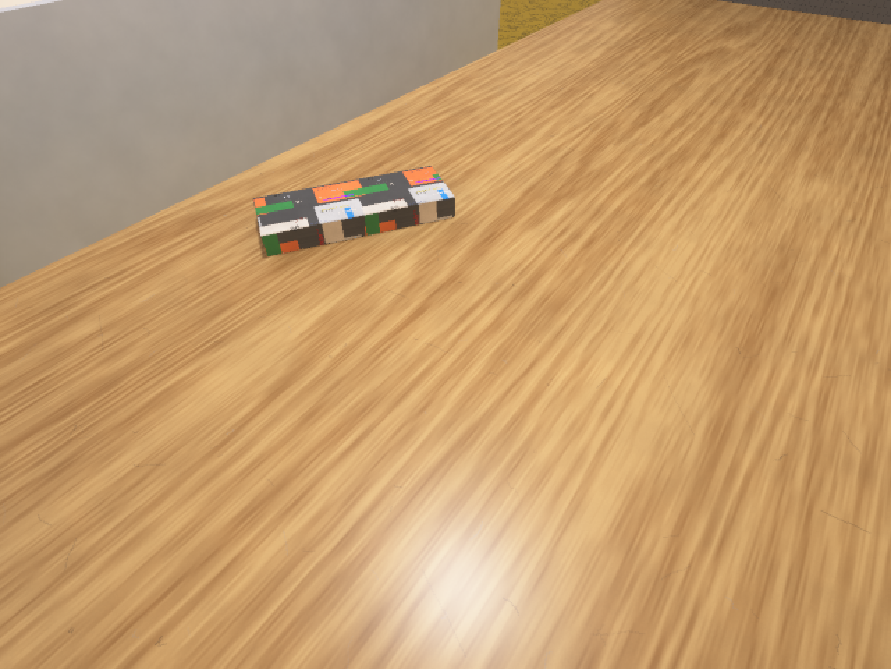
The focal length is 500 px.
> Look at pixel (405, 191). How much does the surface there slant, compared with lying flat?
About 0°.
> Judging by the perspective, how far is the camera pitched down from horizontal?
About 45°.
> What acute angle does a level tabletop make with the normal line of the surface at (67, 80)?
About 0°.
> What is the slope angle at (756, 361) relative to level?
About 0°.
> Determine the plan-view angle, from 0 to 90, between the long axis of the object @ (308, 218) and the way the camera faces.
About 69°.
